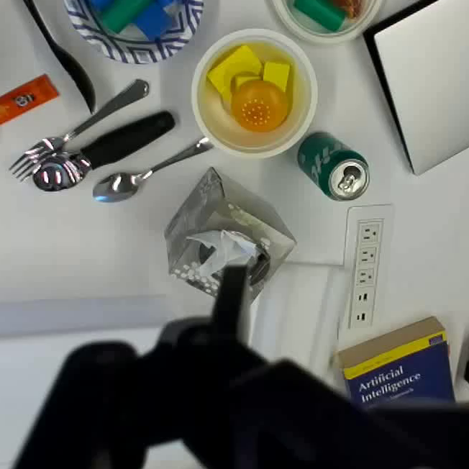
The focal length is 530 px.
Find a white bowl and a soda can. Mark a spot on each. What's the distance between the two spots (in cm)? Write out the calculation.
White bowl: at (252, 142), depth ≈ 67.2 cm
Soda can: at (329, 165), depth ≈ 63.6 cm
Difference in the image plane ≈ 10.1 cm
Depth difference = 67.2 - 63.6 = 3.6 cm
Straight-line distance = √(difference in the image plane² + depth difference²) = √(10.1² + 3.6²) = 10.7 cm
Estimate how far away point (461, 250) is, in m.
0.889
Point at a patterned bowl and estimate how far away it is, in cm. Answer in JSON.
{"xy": [131, 52], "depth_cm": 59.8}
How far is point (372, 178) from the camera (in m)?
0.787
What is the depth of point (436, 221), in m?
0.852
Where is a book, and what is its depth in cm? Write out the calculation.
Position in the image: (402, 376)
Edge pixels: (340, 370), (449, 357)
Apparent size = √((449 - 340)² + (370 - 357)²) = 110 px
Real size ≈ 19.4 cm
Distance = focal length × real size / apparent size = 530 × 19.4 / 110 = 93.5 cm
